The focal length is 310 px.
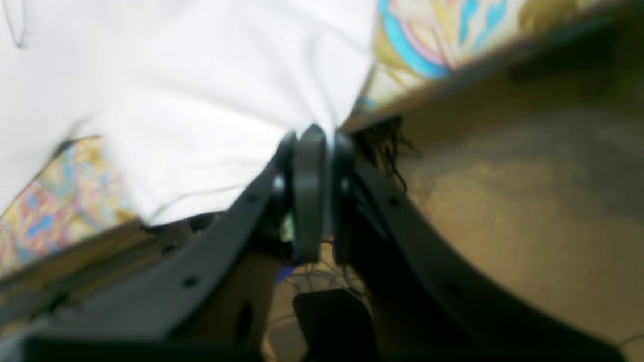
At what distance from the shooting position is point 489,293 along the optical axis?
0.184 feet

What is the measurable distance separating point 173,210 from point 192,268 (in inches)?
4.79

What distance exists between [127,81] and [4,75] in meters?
0.17

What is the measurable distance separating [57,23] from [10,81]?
104 mm

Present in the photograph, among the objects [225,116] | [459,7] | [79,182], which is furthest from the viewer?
[79,182]

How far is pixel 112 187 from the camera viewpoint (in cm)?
20.9

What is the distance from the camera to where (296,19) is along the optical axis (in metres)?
0.12

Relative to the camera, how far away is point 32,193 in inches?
10.39

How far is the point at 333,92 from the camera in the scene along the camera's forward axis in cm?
11.5

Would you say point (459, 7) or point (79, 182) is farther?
point (79, 182)

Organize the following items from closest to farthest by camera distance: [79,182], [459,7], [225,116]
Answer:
[459,7], [225,116], [79,182]

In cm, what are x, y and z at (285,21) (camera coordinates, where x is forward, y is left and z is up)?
(11.9, 1.4, 6.2)

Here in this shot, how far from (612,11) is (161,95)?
18.5cm

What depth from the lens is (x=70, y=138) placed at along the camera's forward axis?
0.719 feet

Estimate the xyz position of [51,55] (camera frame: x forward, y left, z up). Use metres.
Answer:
(0.197, 0.176, 0.081)

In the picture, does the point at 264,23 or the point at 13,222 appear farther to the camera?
the point at 13,222

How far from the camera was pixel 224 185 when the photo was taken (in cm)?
15.3

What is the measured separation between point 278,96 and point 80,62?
0.14m

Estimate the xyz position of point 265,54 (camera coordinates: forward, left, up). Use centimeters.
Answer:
(12.7, 2.3, 5.2)

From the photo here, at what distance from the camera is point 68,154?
8.88 inches

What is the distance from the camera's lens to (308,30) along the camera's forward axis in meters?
0.12

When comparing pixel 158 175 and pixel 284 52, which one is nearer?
pixel 284 52
